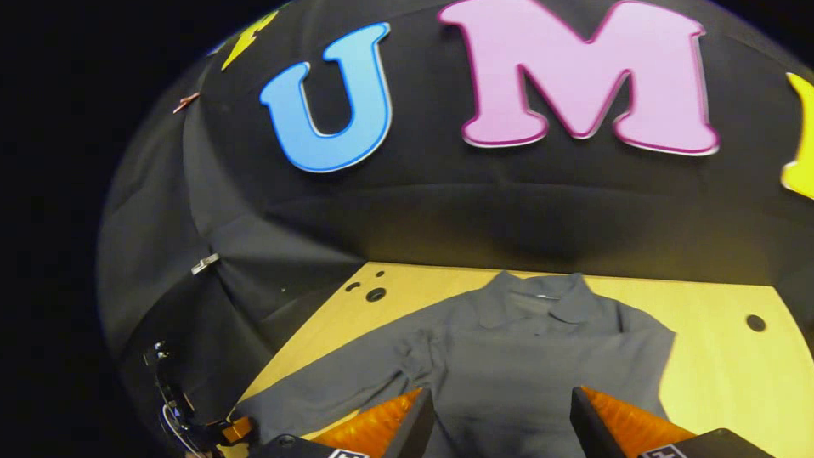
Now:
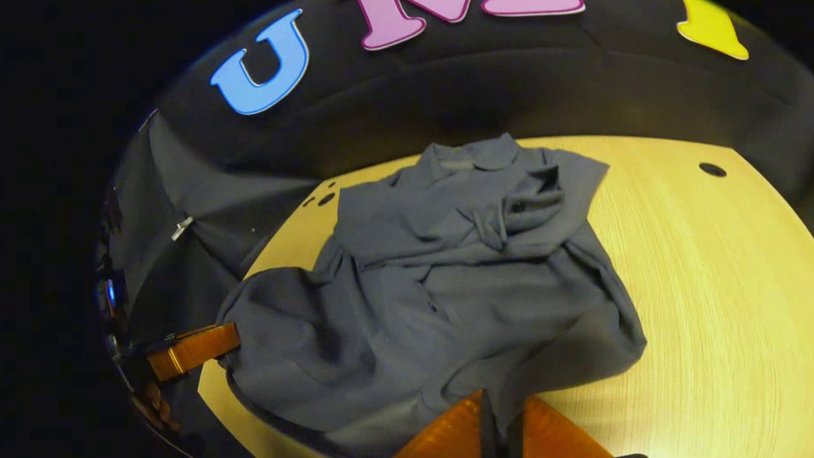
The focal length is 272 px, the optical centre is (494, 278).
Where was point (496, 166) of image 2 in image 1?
[573, 320]
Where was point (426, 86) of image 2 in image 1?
[518, 209]
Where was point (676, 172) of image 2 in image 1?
[725, 328]
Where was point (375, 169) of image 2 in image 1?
[431, 273]
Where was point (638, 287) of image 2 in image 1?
hidden
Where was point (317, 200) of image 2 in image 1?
[364, 289]
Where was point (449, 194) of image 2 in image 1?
[528, 342]
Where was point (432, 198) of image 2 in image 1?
[511, 343]
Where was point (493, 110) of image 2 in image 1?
[575, 247]
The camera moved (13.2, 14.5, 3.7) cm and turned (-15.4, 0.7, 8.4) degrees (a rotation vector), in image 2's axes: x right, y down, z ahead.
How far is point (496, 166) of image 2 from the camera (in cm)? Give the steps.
In image 1: (573, 320)
Lens distortion: too large to triangulate
Estimated depth ≈ 44.4 cm
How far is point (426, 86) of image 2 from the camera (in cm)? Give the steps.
In image 1: (518, 209)
Lens distortion: too large to triangulate
Estimated depth ≈ 37.1 cm
